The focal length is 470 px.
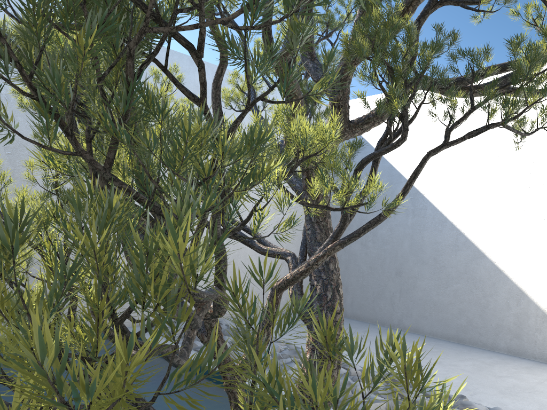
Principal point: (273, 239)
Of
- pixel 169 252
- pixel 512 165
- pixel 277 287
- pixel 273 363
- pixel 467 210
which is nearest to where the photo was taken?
pixel 169 252

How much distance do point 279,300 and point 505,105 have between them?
3.10 ft

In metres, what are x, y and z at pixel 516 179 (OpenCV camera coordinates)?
(2.30, -0.57, 4.48)

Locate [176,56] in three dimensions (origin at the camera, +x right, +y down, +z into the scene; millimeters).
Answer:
(-972, -1835, 4737)

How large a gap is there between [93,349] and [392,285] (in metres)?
5.37

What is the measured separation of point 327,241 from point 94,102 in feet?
3.70

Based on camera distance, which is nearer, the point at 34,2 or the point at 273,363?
the point at 273,363

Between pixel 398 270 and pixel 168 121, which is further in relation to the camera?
pixel 398 270

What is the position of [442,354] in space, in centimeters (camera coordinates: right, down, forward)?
(154, 105, 429)

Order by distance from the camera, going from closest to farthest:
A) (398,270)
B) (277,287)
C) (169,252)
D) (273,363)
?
(169,252)
(273,363)
(277,287)
(398,270)

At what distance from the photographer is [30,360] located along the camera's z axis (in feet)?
0.67

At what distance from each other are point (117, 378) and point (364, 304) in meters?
5.65

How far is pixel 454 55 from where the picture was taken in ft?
4.74

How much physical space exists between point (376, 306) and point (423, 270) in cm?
76

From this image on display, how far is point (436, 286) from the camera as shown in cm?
504

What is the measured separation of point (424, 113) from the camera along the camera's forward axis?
17.2 ft

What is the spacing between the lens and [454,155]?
16.2ft

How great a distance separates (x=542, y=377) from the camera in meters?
3.76

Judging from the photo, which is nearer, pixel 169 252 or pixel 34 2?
pixel 169 252

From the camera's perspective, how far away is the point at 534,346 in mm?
4312

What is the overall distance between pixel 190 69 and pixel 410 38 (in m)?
3.86

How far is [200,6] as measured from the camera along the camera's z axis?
1.41ft

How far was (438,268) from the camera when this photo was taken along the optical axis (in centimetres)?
504
